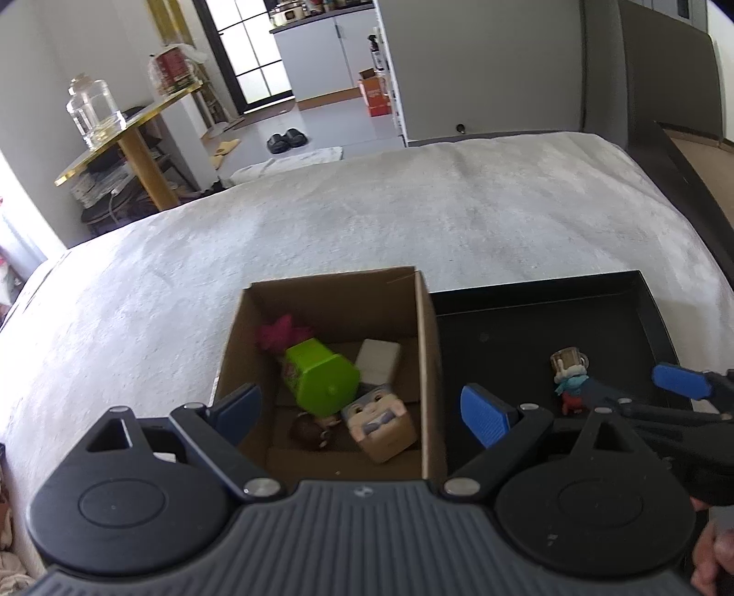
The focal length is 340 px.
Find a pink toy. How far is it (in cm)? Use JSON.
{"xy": [280, 332], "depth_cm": 28.2}
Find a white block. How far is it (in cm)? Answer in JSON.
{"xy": [379, 361], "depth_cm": 28.9}
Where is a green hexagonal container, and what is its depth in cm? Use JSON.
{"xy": [320, 383], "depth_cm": 25.4}
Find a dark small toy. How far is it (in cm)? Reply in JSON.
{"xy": [311, 431], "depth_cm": 26.2}
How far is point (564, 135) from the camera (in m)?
0.515
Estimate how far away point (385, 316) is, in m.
0.296
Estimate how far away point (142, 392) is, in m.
0.365
